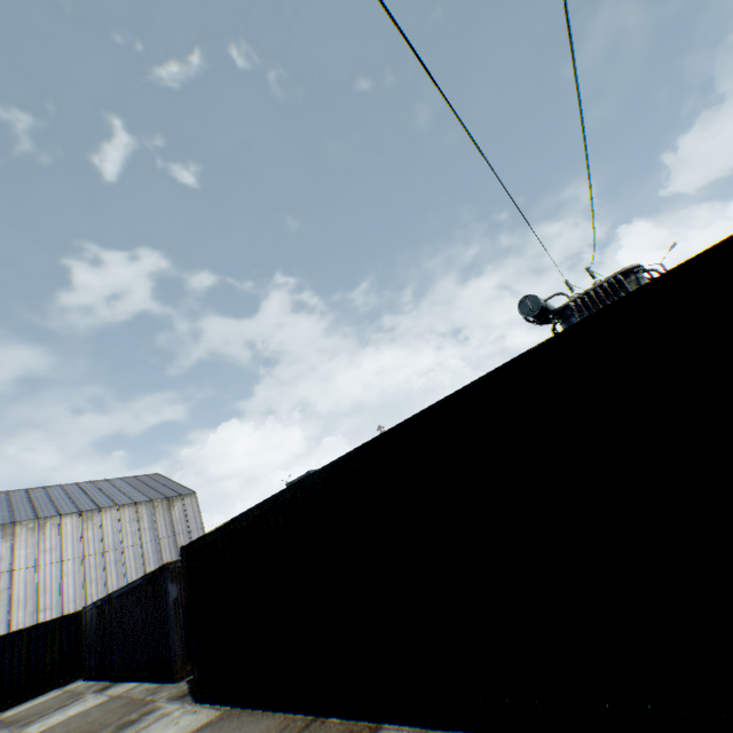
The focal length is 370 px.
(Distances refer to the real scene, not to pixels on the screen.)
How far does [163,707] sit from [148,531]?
32.8 meters

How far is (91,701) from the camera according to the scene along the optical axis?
11422mm

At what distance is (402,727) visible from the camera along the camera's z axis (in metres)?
4.00

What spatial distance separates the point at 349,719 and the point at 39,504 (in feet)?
144

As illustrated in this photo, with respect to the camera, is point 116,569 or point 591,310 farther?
point 116,569

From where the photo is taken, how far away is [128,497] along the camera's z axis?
37750 mm

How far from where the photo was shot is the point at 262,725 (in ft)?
17.4

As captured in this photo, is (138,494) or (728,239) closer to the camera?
(728,239)

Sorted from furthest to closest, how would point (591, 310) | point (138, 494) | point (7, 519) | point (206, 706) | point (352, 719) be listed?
1. point (138, 494)
2. point (7, 519)
3. point (591, 310)
4. point (206, 706)
5. point (352, 719)

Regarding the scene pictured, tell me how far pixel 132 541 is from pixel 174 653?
29941 millimetres

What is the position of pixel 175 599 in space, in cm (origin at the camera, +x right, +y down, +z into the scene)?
(-558, 682, 1073)

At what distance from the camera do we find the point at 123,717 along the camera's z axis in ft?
27.3

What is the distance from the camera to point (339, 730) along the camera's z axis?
4.43 m

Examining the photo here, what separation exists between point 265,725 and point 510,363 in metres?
6.18

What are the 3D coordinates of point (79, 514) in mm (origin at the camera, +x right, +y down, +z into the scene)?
(-25759, 13317, 32906)

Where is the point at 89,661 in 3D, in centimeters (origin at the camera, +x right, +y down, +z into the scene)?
(-1263, 1347, 1673)

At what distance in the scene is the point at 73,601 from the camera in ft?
94.6

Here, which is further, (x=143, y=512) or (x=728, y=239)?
(x=143, y=512)

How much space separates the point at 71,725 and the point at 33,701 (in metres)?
10.8

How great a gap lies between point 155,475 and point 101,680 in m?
36.8

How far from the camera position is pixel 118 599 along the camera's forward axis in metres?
14.4

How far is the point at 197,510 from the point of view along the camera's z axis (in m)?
39.2

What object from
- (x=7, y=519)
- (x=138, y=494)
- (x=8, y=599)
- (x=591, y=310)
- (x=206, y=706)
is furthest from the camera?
(x=138, y=494)
